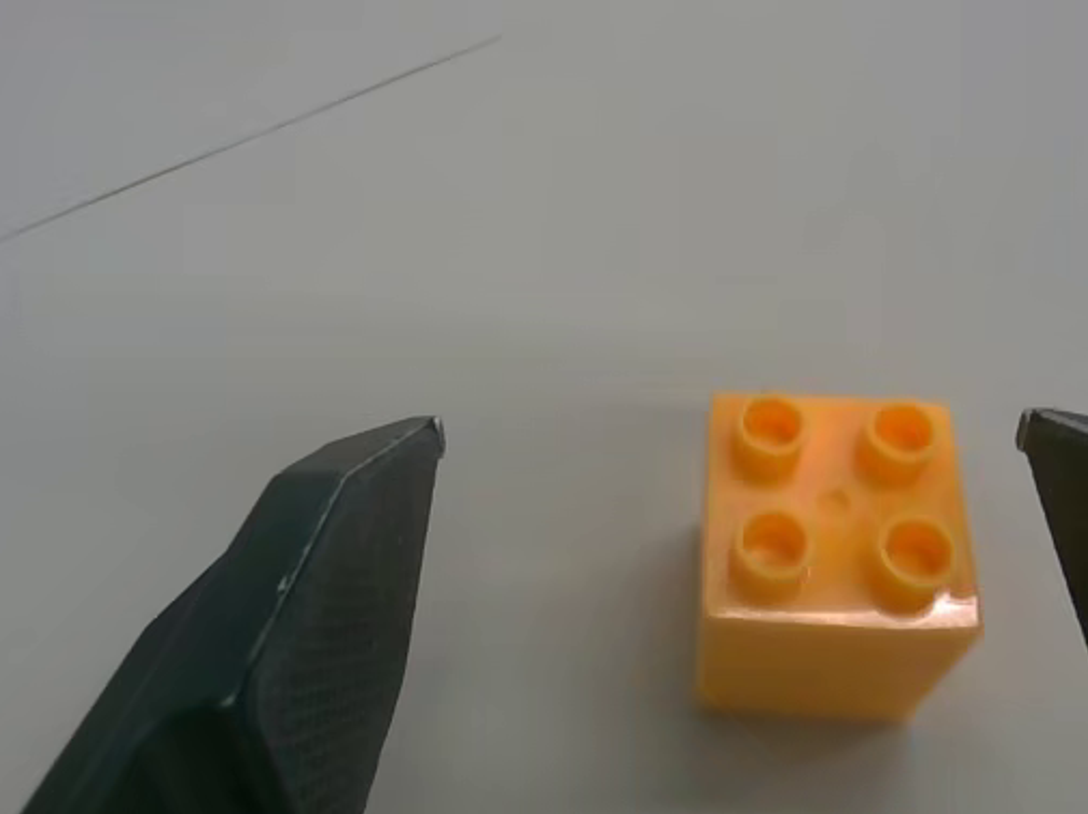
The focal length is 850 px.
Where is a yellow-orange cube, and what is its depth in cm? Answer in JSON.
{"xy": [834, 554], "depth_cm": 9.8}
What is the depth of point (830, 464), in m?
0.104
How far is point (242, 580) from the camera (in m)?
0.061
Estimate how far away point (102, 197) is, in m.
0.186
